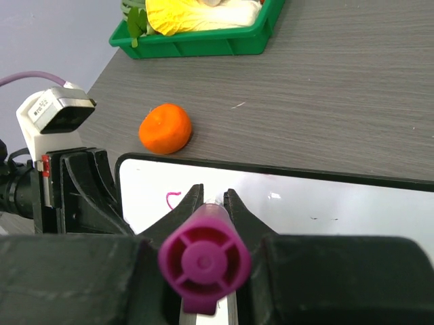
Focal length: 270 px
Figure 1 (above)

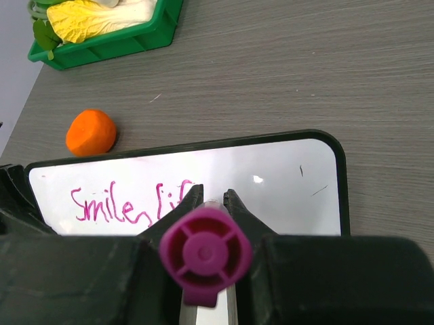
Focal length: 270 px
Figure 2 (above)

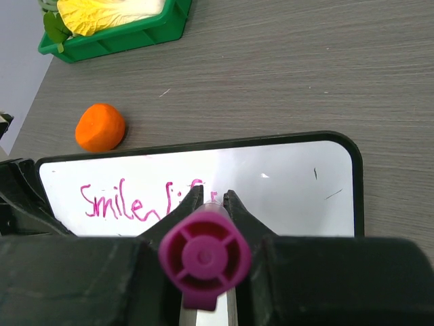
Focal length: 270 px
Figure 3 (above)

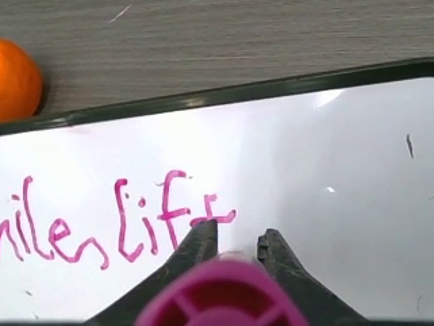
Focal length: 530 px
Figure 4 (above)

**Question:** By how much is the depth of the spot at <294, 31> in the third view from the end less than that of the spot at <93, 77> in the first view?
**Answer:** 31 centimeters.

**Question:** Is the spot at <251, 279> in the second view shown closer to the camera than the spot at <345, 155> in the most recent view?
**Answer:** Yes.

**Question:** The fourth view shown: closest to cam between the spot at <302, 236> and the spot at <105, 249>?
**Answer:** The spot at <302, 236>.

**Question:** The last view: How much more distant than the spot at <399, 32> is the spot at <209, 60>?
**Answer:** 7 centimeters.

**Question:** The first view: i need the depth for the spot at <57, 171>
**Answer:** 24 centimeters.

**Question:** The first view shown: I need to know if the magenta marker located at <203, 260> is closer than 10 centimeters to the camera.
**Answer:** Yes.

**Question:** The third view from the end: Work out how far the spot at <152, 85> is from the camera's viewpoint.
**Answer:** 46 centimeters.

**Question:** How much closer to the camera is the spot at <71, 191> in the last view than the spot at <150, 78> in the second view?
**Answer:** 25 centimeters.

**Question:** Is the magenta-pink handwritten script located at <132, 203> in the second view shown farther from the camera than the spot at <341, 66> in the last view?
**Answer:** No.

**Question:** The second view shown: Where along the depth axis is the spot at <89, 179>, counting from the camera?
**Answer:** 24 centimeters.

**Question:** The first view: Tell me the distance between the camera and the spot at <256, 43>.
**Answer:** 43 centimeters.

